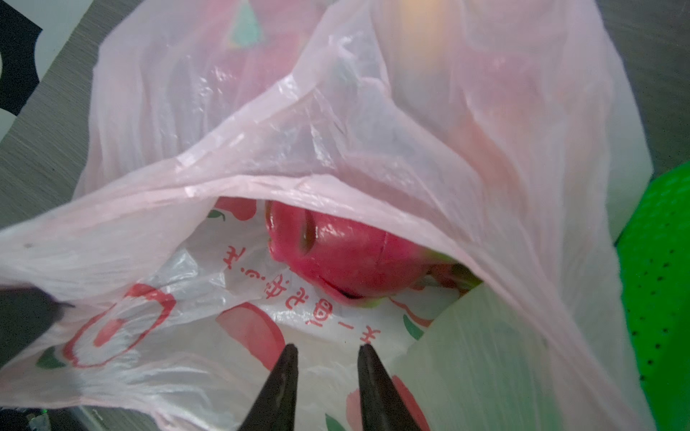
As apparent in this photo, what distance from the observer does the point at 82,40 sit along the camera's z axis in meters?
0.291

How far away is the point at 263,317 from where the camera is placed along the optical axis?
0.170 meters

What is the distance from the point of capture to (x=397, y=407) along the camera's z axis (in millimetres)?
64

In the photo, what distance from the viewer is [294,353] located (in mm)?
86

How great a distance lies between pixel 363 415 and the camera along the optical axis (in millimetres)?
74

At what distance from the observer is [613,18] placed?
153 mm

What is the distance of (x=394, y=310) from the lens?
0.153m

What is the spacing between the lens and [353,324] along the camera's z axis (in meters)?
0.158

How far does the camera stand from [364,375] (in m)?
0.080
